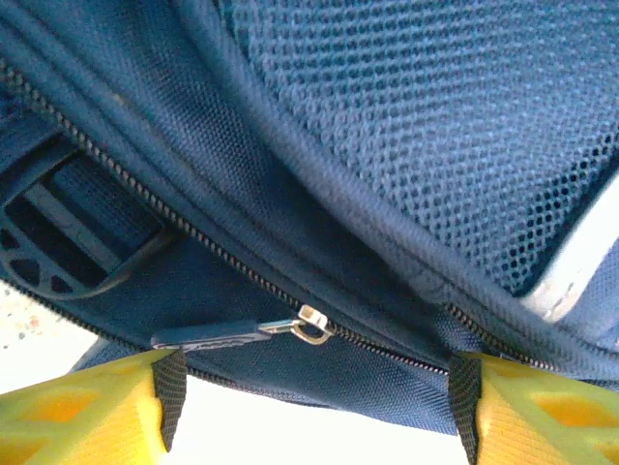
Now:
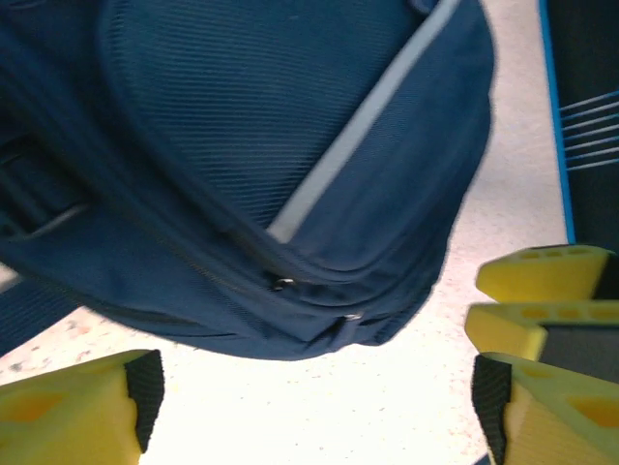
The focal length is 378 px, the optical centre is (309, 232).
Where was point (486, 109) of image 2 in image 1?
out of view
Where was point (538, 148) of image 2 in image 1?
out of view
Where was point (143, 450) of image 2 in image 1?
on the gripper
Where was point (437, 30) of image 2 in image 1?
out of view
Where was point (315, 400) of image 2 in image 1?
hidden
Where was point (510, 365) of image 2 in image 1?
on the gripper
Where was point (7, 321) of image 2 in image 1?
hidden
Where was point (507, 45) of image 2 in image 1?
out of view
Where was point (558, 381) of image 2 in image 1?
on the gripper
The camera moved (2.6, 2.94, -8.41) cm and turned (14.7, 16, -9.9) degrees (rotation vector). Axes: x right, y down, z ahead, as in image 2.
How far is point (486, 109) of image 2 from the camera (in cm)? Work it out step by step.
In image 1: out of view, so can't triangulate
Depth by eye ~ 24.0 cm
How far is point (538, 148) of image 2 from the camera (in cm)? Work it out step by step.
In image 1: out of view, so can't triangulate
Depth by eye ~ 58.2 cm
